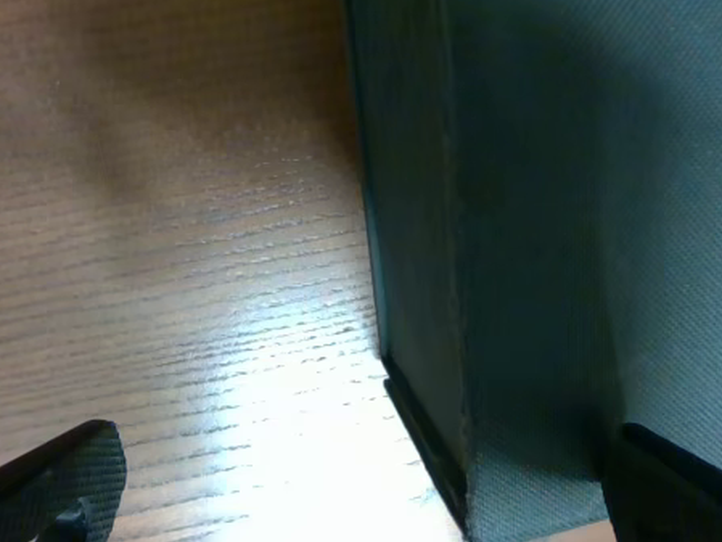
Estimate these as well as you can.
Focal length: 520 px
In this image, the depth of the spot at (16, 140) is roughly 0.143 metres.
A straight line from the spot at (555, 200) to the spot at (161, 483) would be 0.157 metres long.
The camera is separated from the spot at (674, 380) by 0.094 metres.
In camera coordinates, the spot at (277, 507) has a depth of 0.184 metres.
The spot at (555, 200) is at a depth of 0.082 metres.
The depth of the spot at (180, 243) is 0.157 metres.
The photo places the spot at (161, 483) at a depth of 0.174 metres.
The spot at (361, 124) is at a depth of 0.156 metres.
